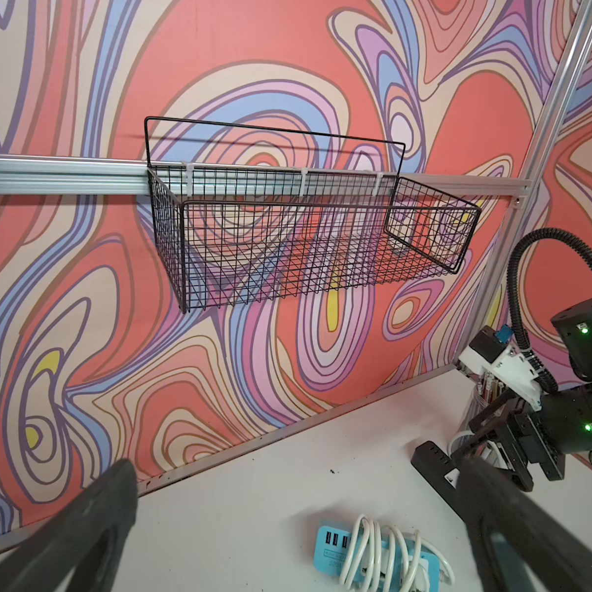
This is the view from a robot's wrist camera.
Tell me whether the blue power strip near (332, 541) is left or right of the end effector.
right
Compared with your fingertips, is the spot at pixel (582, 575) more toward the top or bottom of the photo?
bottom
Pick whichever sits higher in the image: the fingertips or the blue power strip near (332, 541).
the fingertips
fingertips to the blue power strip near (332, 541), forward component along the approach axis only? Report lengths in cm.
approximately 18.9 centimeters
